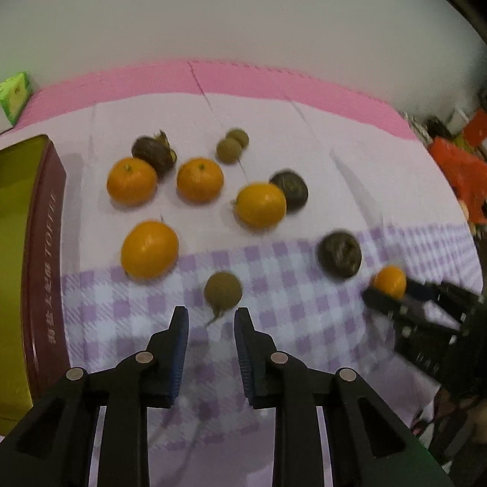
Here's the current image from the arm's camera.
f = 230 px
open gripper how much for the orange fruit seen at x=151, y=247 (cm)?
About 3.7 cm across.

